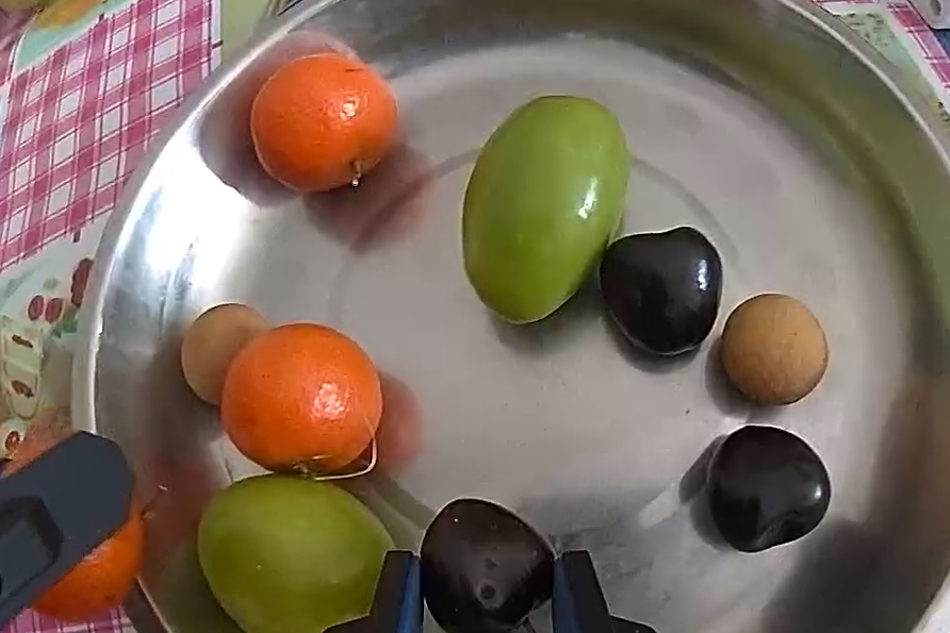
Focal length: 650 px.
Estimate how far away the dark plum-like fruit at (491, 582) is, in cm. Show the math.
Real size ≈ 2.6 cm
Endpoints: (432, 521), (525, 617)
Apparent size = √((525 - 432)² + (617 - 521)²) = 134 px
Distance from the camera = focal length × real size / apparent size = 650 × 2.6 / 134 = 12.6 cm
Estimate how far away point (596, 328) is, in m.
0.162
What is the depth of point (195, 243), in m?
0.179
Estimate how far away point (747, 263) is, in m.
0.158
